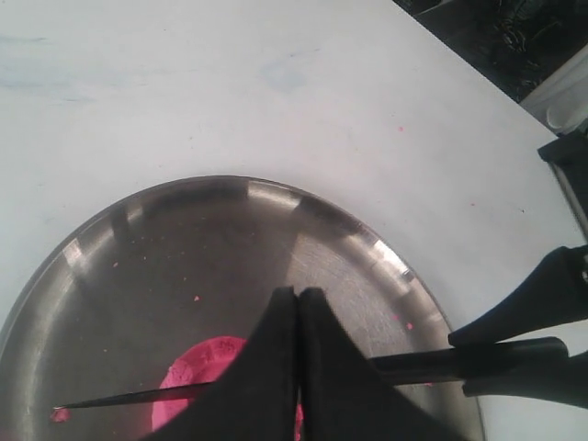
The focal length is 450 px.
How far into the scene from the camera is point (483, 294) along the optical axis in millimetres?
354

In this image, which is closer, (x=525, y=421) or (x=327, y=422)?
(x=327, y=422)

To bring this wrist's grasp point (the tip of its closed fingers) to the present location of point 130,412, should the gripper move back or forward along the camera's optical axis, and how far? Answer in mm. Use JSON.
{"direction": "forward", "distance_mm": 90}

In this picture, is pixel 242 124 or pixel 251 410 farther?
pixel 242 124

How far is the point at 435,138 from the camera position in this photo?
468 millimetres

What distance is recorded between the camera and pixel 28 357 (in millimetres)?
204

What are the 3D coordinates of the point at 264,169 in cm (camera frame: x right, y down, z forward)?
(-2.2, -2.3, 34.3)

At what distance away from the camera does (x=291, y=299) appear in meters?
0.106

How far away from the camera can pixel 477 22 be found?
9.629 ft

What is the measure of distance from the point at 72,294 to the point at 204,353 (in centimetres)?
7.5

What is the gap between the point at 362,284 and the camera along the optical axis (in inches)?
12.11

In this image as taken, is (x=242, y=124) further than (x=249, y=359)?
Yes

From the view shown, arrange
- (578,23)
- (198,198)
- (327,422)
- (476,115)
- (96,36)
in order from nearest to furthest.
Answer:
1. (327,422)
2. (198,198)
3. (96,36)
4. (476,115)
5. (578,23)

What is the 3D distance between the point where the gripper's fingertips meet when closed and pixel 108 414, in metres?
0.137

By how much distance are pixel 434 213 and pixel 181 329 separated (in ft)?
0.796

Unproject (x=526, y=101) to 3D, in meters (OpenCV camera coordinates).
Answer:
(1.085, -0.456, 2.117)

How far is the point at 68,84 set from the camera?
320 millimetres

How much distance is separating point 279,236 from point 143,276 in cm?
9.3

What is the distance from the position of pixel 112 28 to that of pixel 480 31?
2.952 meters

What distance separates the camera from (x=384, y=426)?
0.061 metres

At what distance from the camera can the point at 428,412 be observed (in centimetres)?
26.8

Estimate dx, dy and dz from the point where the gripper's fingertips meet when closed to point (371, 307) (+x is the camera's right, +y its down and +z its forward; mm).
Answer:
(50, 39, 180)

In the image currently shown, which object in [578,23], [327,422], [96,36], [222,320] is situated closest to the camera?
[327,422]

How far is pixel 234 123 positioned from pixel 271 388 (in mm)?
307

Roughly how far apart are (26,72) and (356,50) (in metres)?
0.339

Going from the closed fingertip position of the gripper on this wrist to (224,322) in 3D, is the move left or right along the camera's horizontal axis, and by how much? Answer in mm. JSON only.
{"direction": "left", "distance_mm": 40}

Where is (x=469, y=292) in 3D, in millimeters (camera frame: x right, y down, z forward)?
(136, 71, 349)
